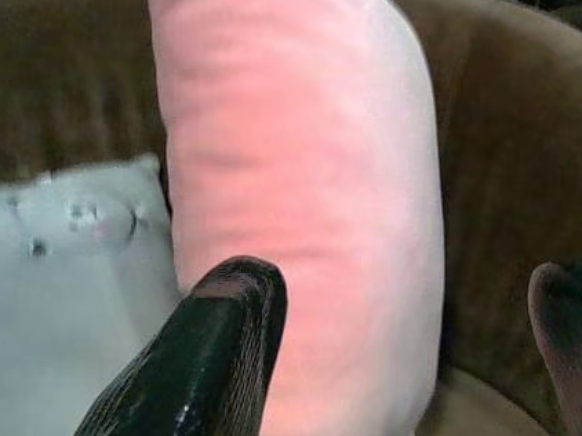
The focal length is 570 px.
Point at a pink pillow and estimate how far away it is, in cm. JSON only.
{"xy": [298, 111], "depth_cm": 32.1}
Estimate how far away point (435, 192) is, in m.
0.400
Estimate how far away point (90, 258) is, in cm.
38.0
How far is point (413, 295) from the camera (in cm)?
35.8
